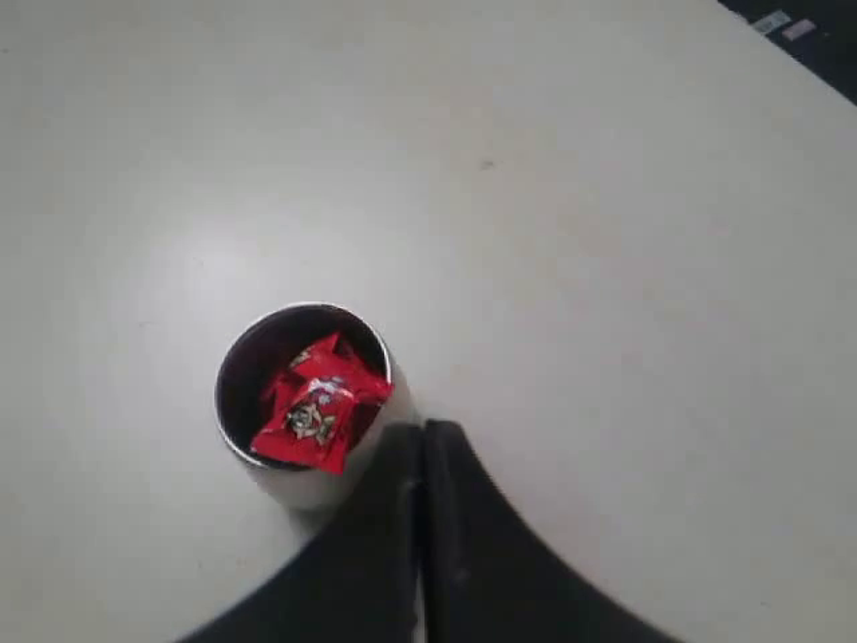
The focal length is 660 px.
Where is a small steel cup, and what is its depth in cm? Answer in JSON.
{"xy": [265, 347], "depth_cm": 26.5}
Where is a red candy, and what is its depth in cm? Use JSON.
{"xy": [328, 398], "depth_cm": 22.7}
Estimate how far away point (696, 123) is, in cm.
38.5
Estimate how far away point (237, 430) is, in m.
0.246
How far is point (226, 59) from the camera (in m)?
0.448
